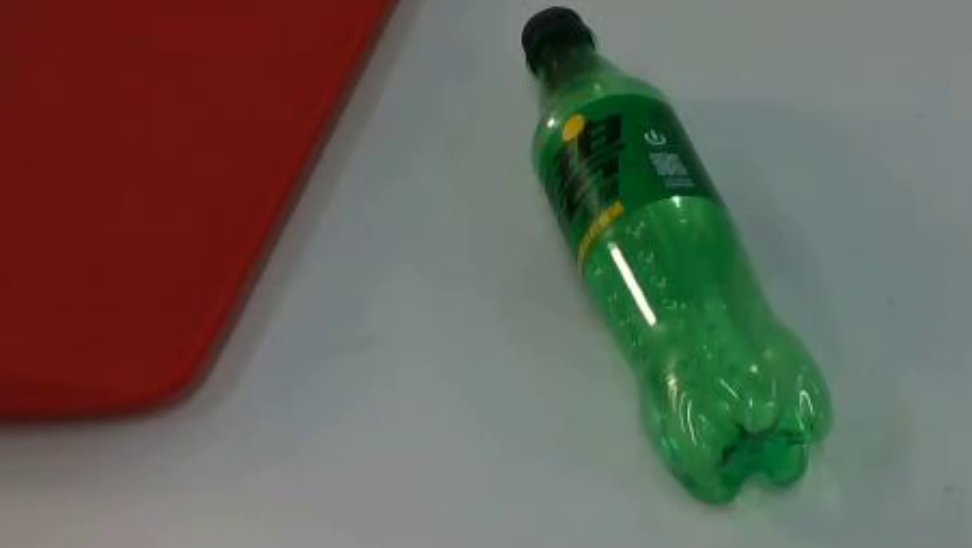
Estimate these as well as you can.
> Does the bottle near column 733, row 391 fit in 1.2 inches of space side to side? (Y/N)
N
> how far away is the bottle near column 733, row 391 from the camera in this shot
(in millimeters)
About 438 millimeters.
